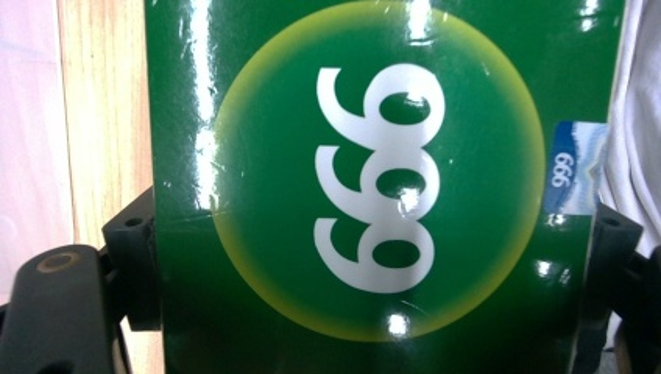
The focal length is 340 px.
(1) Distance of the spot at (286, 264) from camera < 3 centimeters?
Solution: no
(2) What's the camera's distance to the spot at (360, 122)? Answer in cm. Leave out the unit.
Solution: 6.6
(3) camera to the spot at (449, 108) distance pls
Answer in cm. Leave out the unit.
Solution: 6.5
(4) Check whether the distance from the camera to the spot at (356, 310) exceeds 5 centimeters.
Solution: yes
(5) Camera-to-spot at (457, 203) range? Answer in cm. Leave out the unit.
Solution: 6.8
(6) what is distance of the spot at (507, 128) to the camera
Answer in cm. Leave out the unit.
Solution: 6.6
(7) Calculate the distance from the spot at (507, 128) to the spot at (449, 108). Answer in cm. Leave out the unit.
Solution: 1.2
